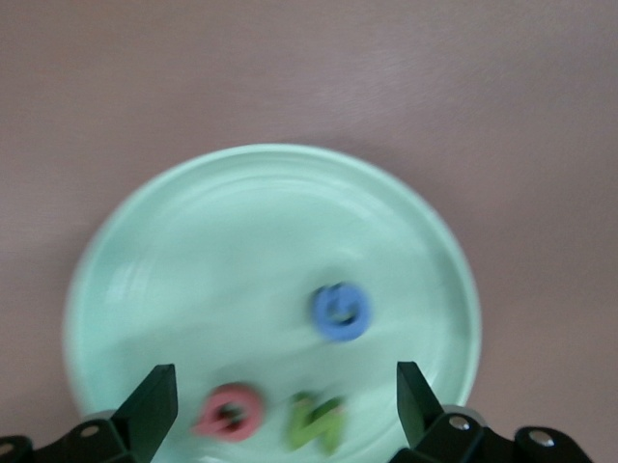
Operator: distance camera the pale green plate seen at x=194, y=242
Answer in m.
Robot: roughly 0.192 metres
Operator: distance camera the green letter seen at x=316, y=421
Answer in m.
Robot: roughly 0.206 metres
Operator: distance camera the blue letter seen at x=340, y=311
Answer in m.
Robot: roughly 0.199 metres
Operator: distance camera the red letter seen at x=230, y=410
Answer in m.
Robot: roughly 0.208 metres
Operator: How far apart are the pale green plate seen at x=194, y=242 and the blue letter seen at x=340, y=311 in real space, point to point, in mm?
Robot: roughly 84 millimetres
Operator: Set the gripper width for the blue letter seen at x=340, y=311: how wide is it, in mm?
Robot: roughly 31 millimetres
